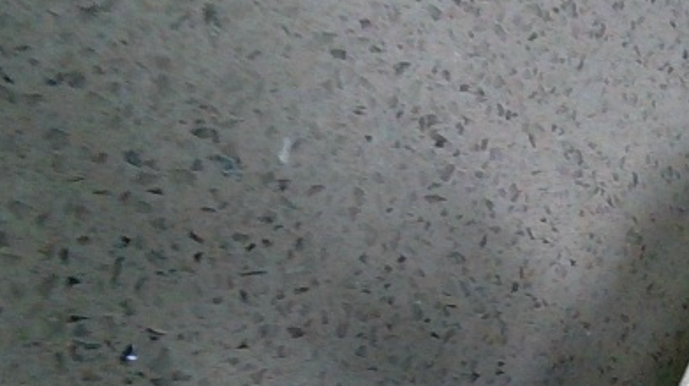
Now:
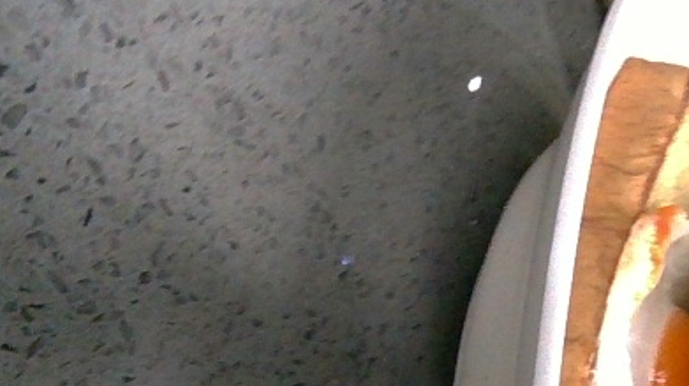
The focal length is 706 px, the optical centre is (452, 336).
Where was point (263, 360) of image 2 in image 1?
[593, 353]
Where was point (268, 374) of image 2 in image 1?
[597, 365]
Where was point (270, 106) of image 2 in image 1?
[602, 153]
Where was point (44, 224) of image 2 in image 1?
[464, 246]
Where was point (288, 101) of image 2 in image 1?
[614, 147]
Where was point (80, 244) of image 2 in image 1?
[482, 260]
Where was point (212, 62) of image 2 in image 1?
[565, 123]
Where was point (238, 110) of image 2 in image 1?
[581, 157]
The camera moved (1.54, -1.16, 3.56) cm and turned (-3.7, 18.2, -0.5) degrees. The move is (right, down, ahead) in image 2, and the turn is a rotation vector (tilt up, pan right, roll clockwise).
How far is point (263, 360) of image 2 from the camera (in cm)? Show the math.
Same point in image 1: (593, 353)
Lens distortion: small
With the camera's turn undone = (593, 353) rotated by (3.7, -18.2, 0.5) degrees = (366, 307)
Shift in x = 366 - 263 = 103 px
Pixels from centre = 366 - 452 = -86 px
Depth = (focal length * move right - pixels from centre * move ahead) / shift = (706 * 1.54 - (-86) * 3.56) / 103 = (1087.24 - (-306.16)) / 103 = 1393.4 / 103 = 13.5 cm
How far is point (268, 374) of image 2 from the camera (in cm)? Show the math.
Same point in image 1: (597, 365)
Lens distortion: small
With the camera's turn undone = (597, 365) rotated by (3.7, -18.2, 0.5) degrees = (370, 319)
Shift in x = 370 - 268 = 102 px
Pixels from centre = 370 - 452 = -82 px
Depth = (focal length * move right - pixels from centre * move ahead) / shift = (706 * 1.54 - (-82) * 3.56) / 102 = (1087.24 - (-291.92)) / 102 = 1379.16 / 102 = 13.5 cm
